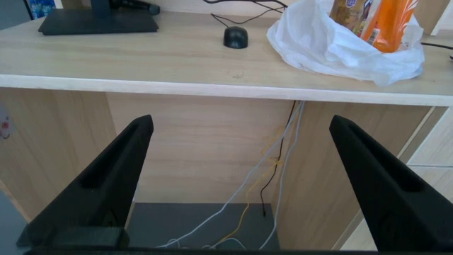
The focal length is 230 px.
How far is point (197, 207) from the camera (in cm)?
120.0
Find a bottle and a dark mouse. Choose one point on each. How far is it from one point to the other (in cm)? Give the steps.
Bottle: pixel (383, 35), depth ~ 43.6 cm
Dark mouse: pixel (235, 35), depth ~ 45.1 cm
Gap across the image ~ 28.5 cm
Depth gap = 45.1 - 43.6 = 1.5 cm
Straight-line distance = sqrt(gap across the image**2 + depth gap**2) = sqrt(28.5**2 + 1.5**2) = 28.5 cm
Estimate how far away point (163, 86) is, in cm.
33.1
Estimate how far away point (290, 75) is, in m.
0.373
